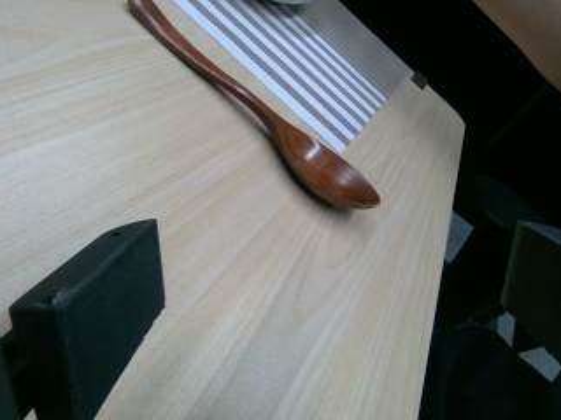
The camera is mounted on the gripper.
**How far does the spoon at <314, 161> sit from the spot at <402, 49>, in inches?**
17.2 inches.

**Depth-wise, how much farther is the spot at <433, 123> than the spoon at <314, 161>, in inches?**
7.8 inches.

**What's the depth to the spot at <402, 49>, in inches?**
21.9 inches.

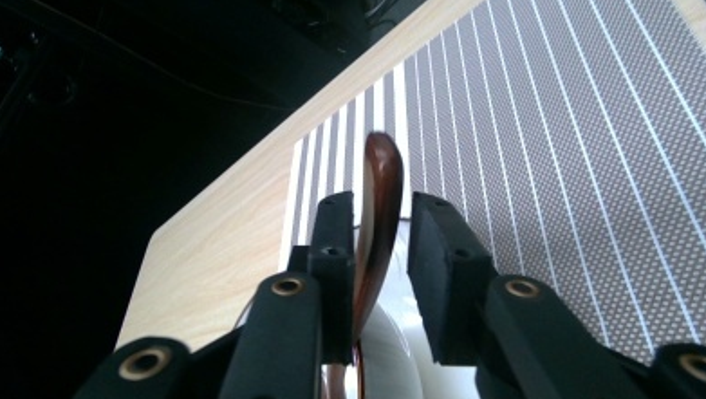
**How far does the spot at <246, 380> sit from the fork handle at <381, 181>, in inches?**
1.8 inches.

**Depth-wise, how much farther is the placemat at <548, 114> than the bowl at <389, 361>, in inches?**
2.2 inches.

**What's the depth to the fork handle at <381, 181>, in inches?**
3.2 inches.

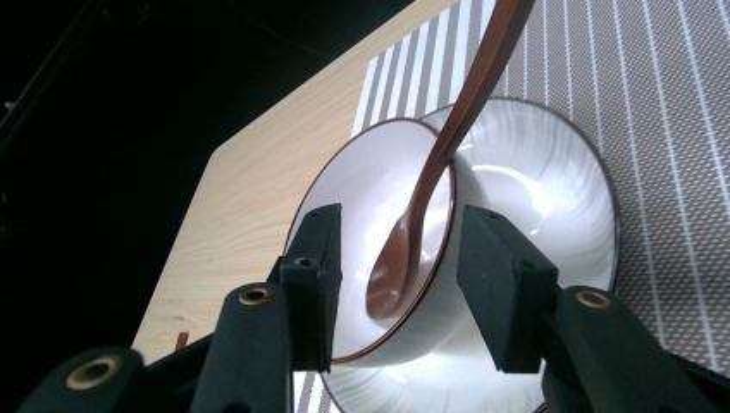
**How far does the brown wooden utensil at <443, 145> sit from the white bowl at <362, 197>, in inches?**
3.2 inches.

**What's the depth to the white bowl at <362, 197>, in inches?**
8.4 inches.

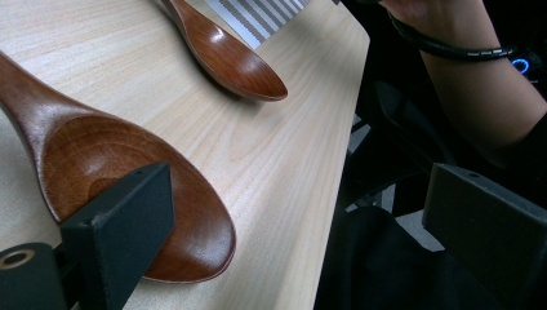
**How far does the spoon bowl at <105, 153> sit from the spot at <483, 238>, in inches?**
4.3 inches.

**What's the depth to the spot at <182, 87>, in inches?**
5.4 inches.

